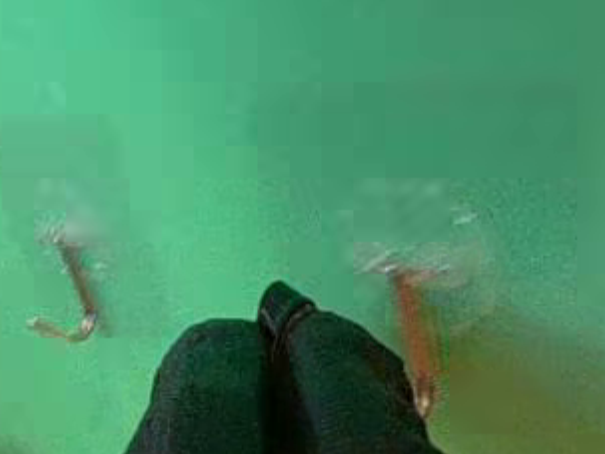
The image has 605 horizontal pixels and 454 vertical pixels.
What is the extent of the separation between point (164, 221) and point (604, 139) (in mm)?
83

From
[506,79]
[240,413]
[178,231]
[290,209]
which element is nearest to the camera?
[240,413]

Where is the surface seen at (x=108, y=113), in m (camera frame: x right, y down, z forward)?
(-0.036, -0.021, 0.149)

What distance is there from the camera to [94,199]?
16.5 cm

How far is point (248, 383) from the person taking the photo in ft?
0.266

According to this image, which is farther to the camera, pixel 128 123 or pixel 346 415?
pixel 128 123

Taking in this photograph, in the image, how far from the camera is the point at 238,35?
0.120 m

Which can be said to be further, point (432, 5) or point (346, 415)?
point (432, 5)

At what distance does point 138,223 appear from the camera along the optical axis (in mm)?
159

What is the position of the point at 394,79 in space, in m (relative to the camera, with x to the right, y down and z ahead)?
(0.011, -0.019, 0.107)

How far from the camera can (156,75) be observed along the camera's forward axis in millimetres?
136

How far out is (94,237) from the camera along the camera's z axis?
0.172 metres

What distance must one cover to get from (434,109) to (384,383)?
0.121 ft

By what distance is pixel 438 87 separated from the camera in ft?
0.339

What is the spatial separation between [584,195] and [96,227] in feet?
0.341

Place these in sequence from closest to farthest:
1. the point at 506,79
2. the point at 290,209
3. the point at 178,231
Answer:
the point at 506,79, the point at 290,209, the point at 178,231

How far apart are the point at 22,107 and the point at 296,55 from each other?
80mm

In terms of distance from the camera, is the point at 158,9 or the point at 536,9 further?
the point at 158,9

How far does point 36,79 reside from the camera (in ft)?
0.525

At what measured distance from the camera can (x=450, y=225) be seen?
11.1 cm

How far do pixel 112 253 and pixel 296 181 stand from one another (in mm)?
61

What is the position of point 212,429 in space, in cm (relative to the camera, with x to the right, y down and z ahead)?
(-0.8, 1.8, 7.0)

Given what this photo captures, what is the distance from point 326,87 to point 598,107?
0.036 metres
